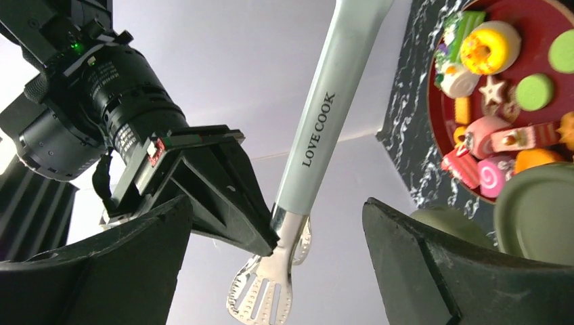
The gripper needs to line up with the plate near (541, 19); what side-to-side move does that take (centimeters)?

Probably 31.4 cm right.

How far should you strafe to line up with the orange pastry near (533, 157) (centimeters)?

Around 31.7 cm right.

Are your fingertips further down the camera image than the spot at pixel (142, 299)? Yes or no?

No.

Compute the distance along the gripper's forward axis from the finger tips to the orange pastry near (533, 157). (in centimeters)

Roughly 15.7 cm ahead of the tips.

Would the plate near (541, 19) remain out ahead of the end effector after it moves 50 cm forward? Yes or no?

No.

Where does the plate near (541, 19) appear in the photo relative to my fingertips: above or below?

In the photo, the plate near (541, 19) is above the fingertips.

